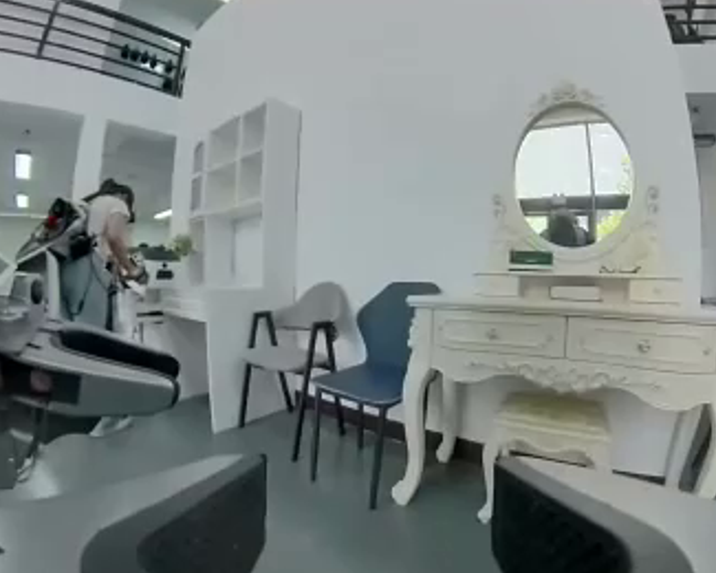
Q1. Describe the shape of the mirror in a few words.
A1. An upright oval

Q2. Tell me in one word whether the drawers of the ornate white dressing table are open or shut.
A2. Shut

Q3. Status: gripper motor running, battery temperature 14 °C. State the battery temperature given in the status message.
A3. 14 °C

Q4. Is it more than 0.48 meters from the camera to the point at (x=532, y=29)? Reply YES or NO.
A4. YES.

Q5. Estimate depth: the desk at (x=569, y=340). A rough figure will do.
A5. About 0.8 meters.

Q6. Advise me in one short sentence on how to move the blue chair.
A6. Grip it firmly by the backrest and lift it clear of the furniture beside it.

